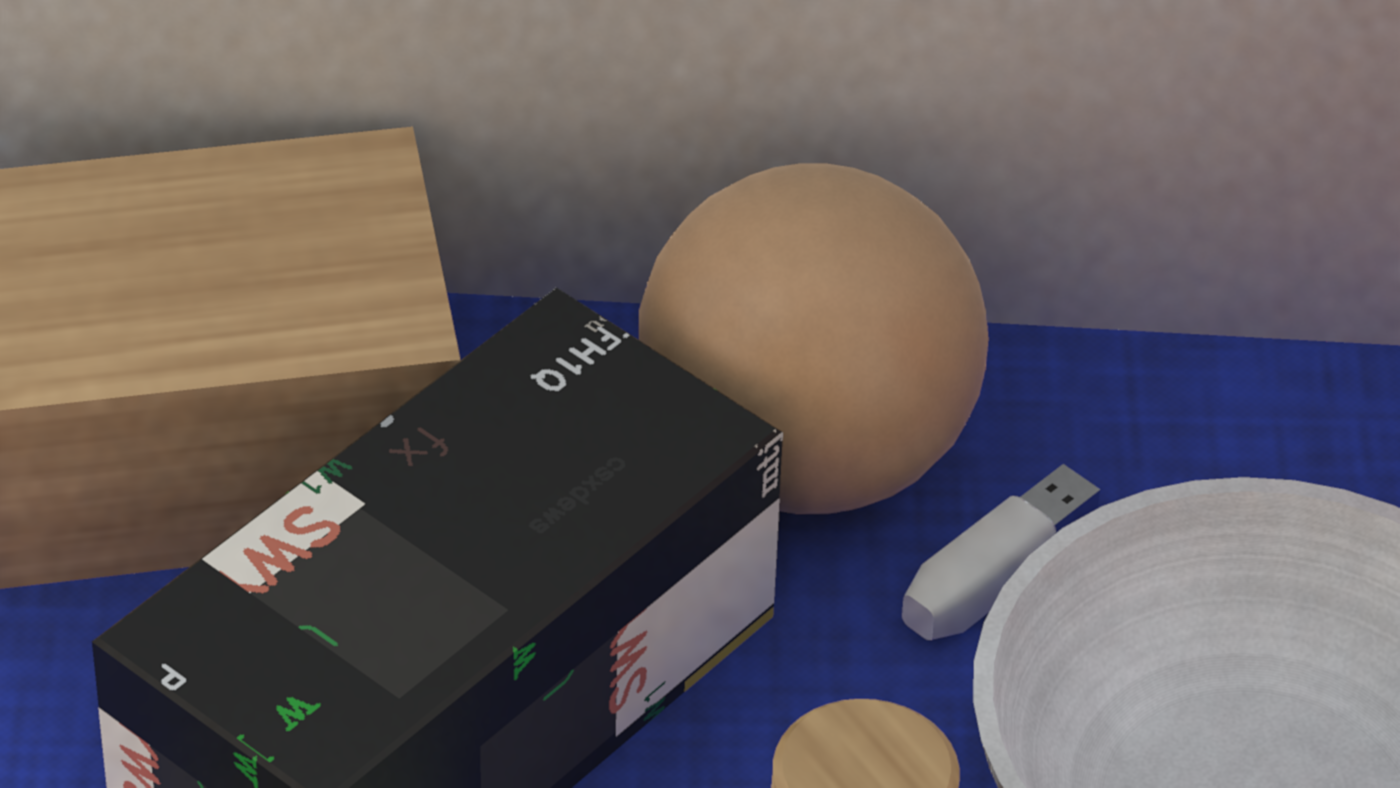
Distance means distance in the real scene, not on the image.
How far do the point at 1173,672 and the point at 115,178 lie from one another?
0.189 metres

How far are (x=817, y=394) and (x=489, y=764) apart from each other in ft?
0.264

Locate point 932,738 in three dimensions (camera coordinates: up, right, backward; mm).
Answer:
(-50, 34, -672)

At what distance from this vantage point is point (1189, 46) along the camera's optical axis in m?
0.752

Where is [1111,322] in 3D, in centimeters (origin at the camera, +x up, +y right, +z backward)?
(1.2, 7.0, -79.7)

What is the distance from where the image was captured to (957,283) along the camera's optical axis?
2.429ft

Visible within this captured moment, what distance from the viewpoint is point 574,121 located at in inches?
30.35

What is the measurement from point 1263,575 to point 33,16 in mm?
219

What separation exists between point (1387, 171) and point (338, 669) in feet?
0.666

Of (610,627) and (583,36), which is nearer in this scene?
(610,627)

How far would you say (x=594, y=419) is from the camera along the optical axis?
2.358 feet

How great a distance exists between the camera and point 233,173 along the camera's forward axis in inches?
29.96

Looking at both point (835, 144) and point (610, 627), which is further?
point (835, 144)

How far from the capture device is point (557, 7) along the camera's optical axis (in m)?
0.753

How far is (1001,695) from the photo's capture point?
2.324ft

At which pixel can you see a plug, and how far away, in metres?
[992, 554], 0.746 metres

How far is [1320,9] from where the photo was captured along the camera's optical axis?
2.444 feet

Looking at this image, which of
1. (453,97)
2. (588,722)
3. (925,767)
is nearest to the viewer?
(925,767)
